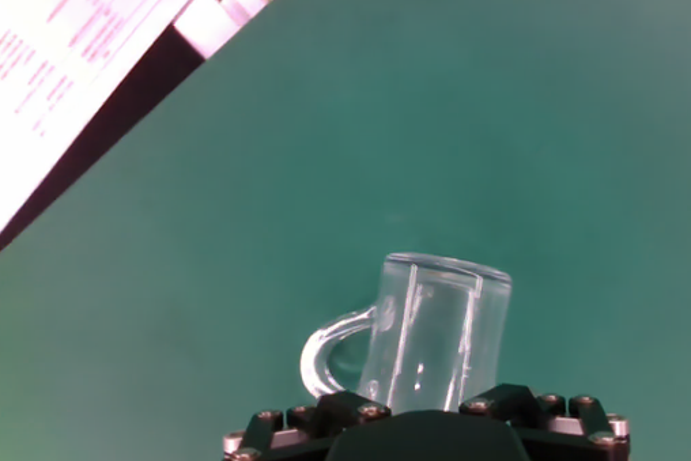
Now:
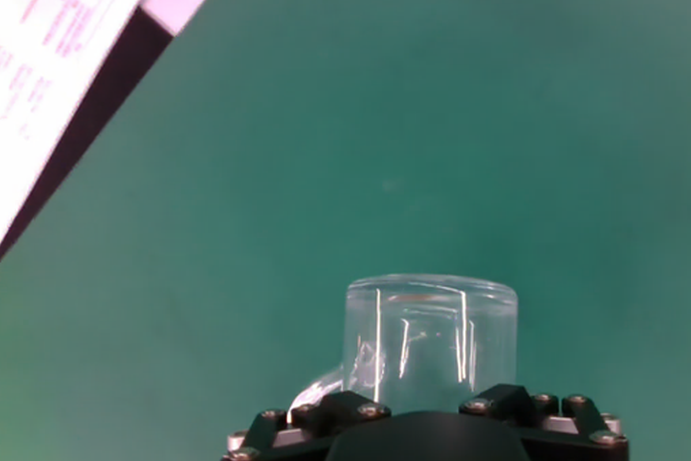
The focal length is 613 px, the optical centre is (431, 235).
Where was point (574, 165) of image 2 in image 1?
[584, 318]
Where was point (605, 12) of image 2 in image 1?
[631, 180]
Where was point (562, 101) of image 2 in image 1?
[581, 255]
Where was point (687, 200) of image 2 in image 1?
[683, 367]
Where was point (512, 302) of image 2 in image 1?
hidden
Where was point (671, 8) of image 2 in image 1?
out of view
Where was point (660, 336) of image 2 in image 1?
out of view
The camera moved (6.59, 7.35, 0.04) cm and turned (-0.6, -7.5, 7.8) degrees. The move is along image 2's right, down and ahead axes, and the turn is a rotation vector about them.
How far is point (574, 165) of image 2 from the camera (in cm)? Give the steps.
In image 1: (584, 318)
Lens distortion: small
With the camera's turn undone = (584, 318) rotated by (0.6, 7.5, -7.8) degrees = (682, 287)
Shift in y = 287 - 165 = 122 px
Pixels from centre = 287 - 235 = 52 px
Depth = (focal length * move down - pixels from centre * move ahead) / shift = (613 * 7.35 - 52 * 0.04) / 122 = (4505.55 - 2.08) / 122 = 4503.47 / 122 = 36.9 cm
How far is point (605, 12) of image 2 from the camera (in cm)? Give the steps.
In image 1: (631, 180)
Lens distortion: small
With the camera's turn undone = (631, 180) rotated by (0.6, 7.5, -7.8) degrees = (714, 137)
Shift in y = 137 - 12 = 125 px
Pixels from centre = 137 - 235 = -98 px
Depth = (focal length * move down - pixels from centre * move ahead) / shift = (613 * 7.35 - (-98) * 0.04) / 125 = (4505.55 - (-3.92)) / 125 = 4509.47 / 125 = 36.1 cm
